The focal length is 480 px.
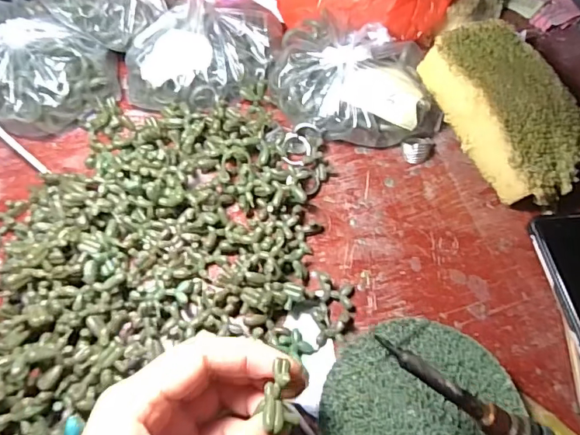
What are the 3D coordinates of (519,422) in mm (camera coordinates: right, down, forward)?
(101, 88, 220)

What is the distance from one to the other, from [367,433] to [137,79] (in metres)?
0.30

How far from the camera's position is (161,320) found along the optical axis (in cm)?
30.3

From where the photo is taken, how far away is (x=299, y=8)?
40.0 cm

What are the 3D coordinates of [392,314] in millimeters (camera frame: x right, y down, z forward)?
(67, 61, 318)

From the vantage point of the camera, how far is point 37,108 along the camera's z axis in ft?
1.17

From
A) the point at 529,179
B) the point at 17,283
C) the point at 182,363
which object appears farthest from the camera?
the point at 529,179

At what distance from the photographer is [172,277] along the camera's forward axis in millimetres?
309

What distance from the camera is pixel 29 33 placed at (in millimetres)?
368

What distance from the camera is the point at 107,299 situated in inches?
11.79

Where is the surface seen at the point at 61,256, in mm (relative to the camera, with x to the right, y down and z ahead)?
(-141, 22, 305)

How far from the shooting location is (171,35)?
369 mm

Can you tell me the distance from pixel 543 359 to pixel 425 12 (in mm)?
292

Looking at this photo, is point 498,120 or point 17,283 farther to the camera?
point 498,120

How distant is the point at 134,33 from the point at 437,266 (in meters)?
0.30

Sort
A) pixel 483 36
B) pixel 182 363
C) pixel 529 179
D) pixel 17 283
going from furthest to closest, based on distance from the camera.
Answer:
1. pixel 483 36
2. pixel 529 179
3. pixel 17 283
4. pixel 182 363

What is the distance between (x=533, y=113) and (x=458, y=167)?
6.8 centimetres

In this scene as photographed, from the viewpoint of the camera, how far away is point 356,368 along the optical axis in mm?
280

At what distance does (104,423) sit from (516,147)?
0.29 m

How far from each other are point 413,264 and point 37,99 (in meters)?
0.30

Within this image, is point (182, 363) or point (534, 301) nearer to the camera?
point (182, 363)

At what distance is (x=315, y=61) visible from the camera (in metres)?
0.37

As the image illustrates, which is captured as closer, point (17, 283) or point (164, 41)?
point (17, 283)
